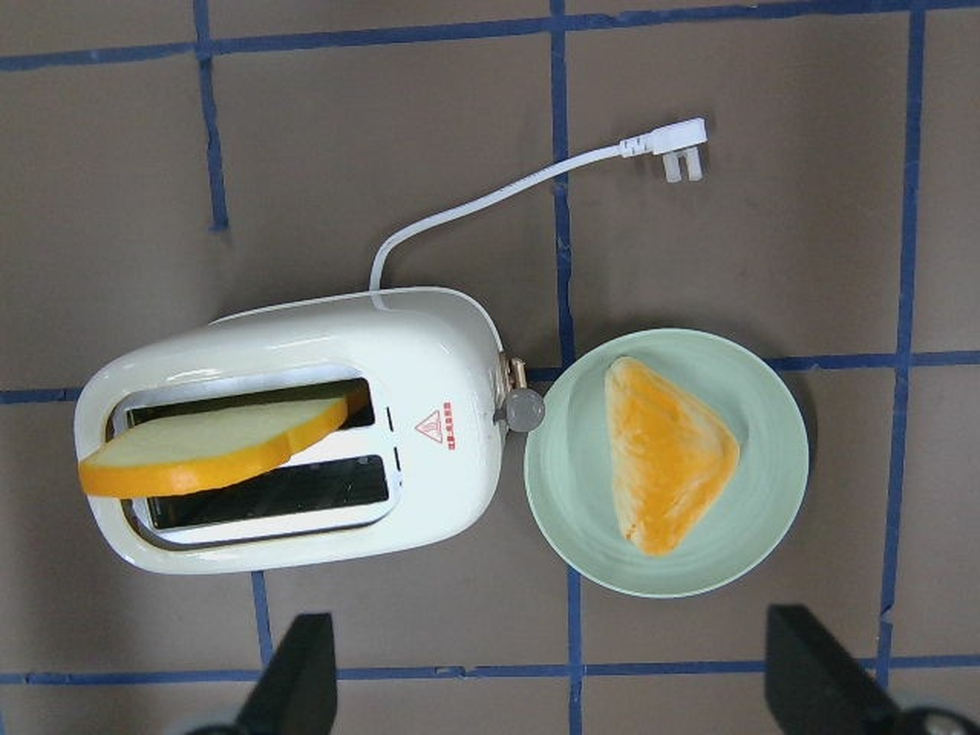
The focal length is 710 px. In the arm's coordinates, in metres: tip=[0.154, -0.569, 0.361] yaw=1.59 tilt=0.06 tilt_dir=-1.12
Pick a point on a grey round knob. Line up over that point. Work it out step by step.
Grey round knob: at (522, 405)
Where the gripper would land: (539, 425)
Offset right in the image: about -0.009 m
Offset up in the image: about 0.011 m
Image right, in the arm's axes = (cos(yaw), sin(yaw)) = (cos(1.59), sin(1.59)) = (-0.019, 1.000)
Image up, in the arm's axes = (-sin(yaw), cos(yaw)) = (-1.000, -0.019)
Move = offset right * image right + offset up * image up = -0.009 * (-0.019, 1.000) + 0.011 * (-1.000, -0.019) = (-0.011, -0.009) m
New position = tip + move = (0.154, -0.569) + (-0.011, -0.009) = (0.143, -0.578) m
Length of the move = sqrt((-0.011)^2 + (-0.009)^2) = 0.014 m
Already lined up (within 0.02 m)? 0.014 < 0.02, so yes
